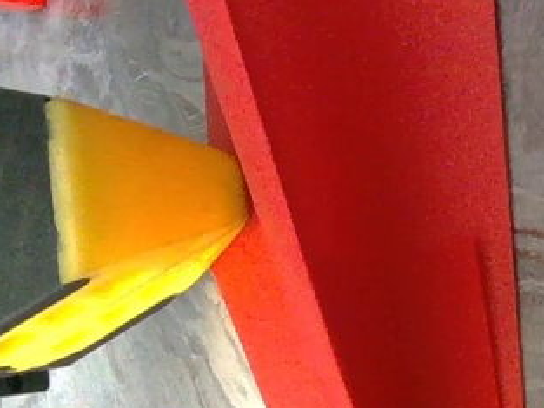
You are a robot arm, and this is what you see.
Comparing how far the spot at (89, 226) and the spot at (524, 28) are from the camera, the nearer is the spot at (524, 28).
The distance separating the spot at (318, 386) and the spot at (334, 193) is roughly 3.5 cm.
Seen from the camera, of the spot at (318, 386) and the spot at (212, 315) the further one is the spot at (212, 315).
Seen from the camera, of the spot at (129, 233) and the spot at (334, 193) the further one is the spot at (129, 233).
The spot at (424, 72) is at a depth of 8.9 cm.
